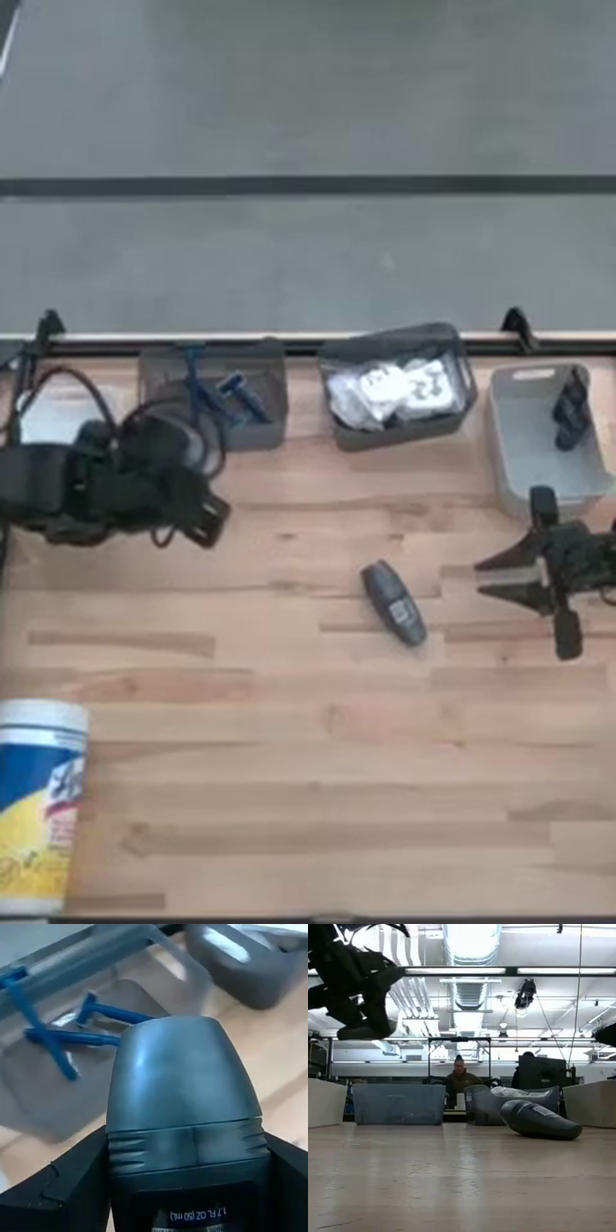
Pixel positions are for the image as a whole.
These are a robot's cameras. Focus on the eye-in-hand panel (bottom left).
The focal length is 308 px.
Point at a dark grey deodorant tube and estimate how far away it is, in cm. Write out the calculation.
Location: (179, 1116)
Edges: (108, 1138), (264, 1133)
Size in the image = √((264 − 108)² + (1138 − 1133)²) = 156 px
Real size ≈ 4.2 cm
Distance = focal length × real size / size in the image = 308 × 4.2 / 156 = 8.3 cm
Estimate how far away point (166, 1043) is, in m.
0.085
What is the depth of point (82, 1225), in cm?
7.0
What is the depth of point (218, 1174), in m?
0.074
